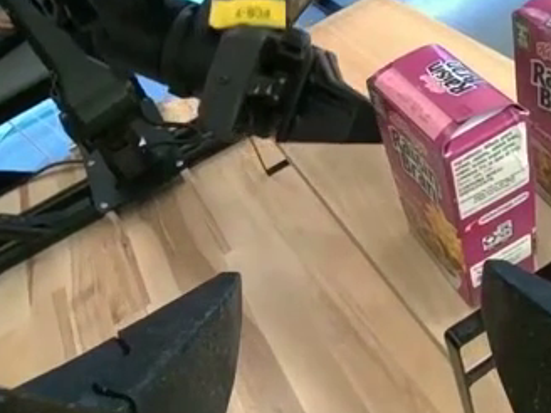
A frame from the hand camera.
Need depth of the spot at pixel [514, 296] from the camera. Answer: 3.4 in
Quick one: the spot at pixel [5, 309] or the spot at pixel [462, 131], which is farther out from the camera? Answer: the spot at pixel [5, 309]
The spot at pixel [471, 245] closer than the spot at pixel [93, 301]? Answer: yep
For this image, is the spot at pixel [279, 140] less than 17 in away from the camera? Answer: yep
